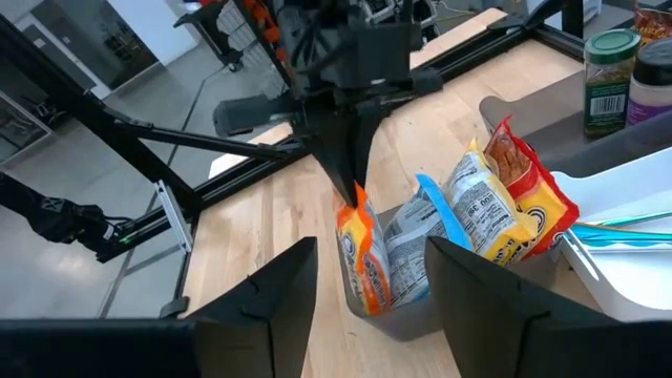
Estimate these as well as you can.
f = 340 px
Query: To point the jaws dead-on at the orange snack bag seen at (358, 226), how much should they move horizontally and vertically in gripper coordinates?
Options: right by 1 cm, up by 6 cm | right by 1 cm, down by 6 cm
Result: right by 1 cm, down by 6 cm
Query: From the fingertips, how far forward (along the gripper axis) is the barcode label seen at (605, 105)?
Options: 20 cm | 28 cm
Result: 28 cm
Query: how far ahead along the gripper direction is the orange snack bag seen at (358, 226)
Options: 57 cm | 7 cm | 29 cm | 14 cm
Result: 14 cm
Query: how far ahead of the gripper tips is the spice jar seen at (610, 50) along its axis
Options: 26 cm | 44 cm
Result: 26 cm
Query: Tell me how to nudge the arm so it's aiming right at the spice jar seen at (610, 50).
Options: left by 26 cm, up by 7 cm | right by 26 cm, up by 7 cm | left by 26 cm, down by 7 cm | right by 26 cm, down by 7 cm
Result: right by 26 cm, up by 7 cm
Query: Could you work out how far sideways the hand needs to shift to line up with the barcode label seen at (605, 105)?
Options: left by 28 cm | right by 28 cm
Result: right by 28 cm
